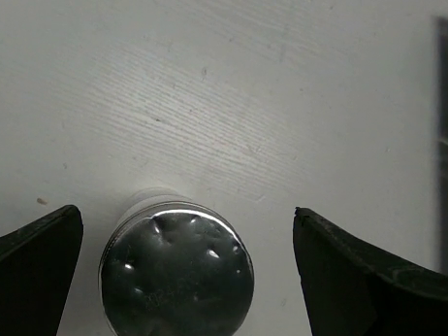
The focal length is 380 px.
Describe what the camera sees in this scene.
A round container with a shiny, dark silvery top sits between two black gripper fingers. Behind it is a pale, scuffed surface with faint streaks and a few small specks. A dark strip runs along part of the right edge.
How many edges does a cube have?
Twelve
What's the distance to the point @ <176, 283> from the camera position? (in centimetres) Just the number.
13.6
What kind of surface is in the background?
It is a pale grey or white surface with faint grain-like lines and small marks.
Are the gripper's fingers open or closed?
Open, spread apart
